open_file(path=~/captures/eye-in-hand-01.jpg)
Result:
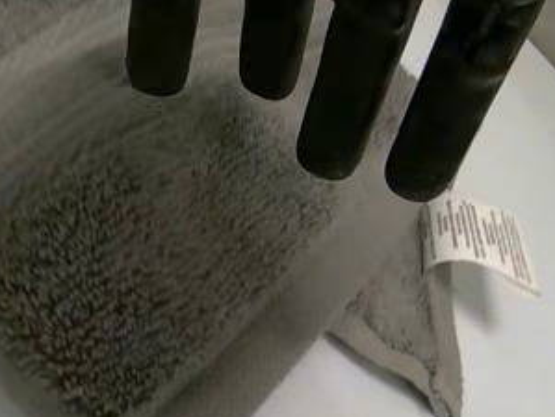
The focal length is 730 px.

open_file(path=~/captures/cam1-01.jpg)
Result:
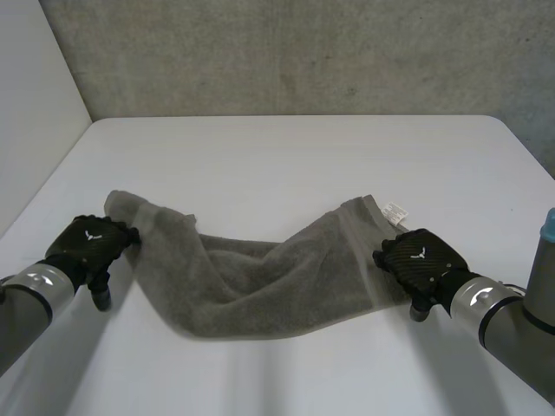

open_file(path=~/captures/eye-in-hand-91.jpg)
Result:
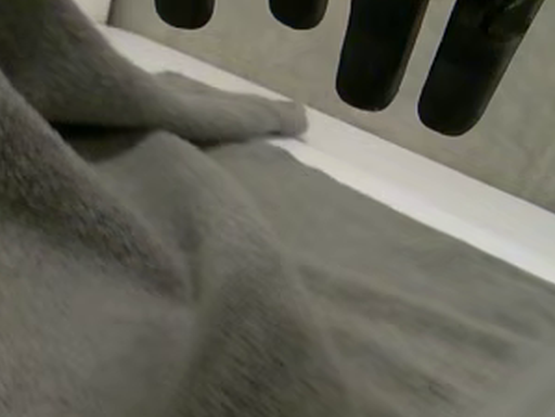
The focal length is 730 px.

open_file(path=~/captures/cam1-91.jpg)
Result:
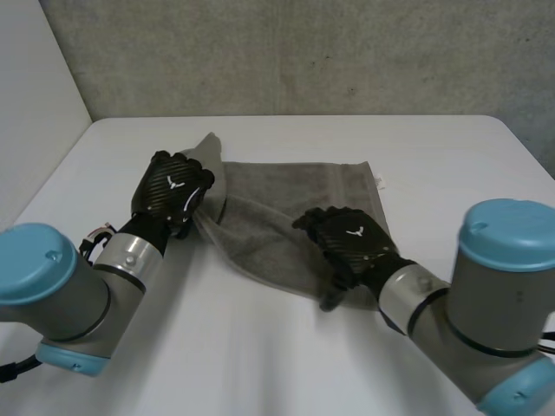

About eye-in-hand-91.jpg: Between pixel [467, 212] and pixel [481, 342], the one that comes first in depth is pixel [481, 342].
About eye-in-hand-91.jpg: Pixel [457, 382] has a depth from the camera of 32.4 centimetres.
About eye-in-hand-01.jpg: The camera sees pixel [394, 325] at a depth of 24.0 centimetres.
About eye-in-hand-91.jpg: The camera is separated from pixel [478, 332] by 37.2 centimetres.
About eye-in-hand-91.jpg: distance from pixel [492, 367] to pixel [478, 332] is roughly 2.8 centimetres
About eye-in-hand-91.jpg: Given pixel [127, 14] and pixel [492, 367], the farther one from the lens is pixel [127, 14].
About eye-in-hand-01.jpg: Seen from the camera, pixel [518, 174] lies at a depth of 43.2 centimetres.
